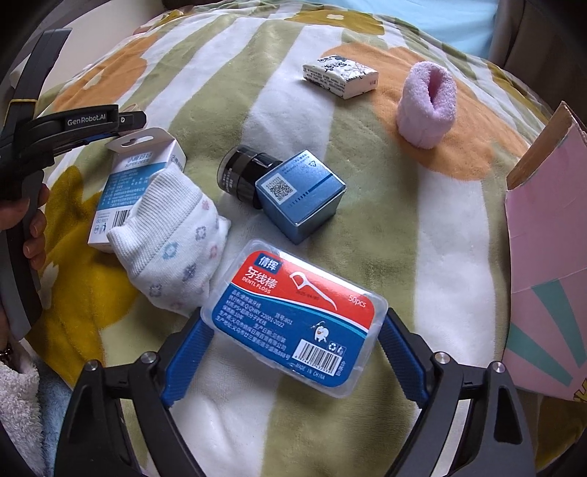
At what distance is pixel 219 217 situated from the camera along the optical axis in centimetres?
13.4

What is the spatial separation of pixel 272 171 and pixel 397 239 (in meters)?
0.087

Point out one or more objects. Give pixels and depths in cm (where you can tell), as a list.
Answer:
- pink sock (427, 102): 10.9 cm
- pink cardboard box (550, 228)
- tissue pack (341, 79): 15.0 cm
- blue cube box (300, 190): 11.5 cm
- clear dental floss box (300, 311)
- white dotted sock (176, 242): 9.5 cm

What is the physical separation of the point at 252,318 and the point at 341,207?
0.091 meters

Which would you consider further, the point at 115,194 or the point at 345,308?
the point at 115,194

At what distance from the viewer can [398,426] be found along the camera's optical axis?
81 mm

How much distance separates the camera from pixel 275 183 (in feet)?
0.381

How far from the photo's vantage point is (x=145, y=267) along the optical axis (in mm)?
89

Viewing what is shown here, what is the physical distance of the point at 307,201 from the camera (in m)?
0.113

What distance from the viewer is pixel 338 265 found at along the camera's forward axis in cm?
13.3

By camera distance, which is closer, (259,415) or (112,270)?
(259,415)

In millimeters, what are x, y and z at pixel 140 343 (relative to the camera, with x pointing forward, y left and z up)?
(104, 91, -56)

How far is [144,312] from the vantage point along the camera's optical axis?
113 mm

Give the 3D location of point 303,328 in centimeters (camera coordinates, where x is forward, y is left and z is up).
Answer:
(8.9, -0.4, -3.2)

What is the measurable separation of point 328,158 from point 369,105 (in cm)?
7.6

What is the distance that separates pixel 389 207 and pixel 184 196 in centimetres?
12.7

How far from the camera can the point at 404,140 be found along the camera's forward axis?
152 mm

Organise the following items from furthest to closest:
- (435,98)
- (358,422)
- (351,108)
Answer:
(351,108)
(435,98)
(358,422)
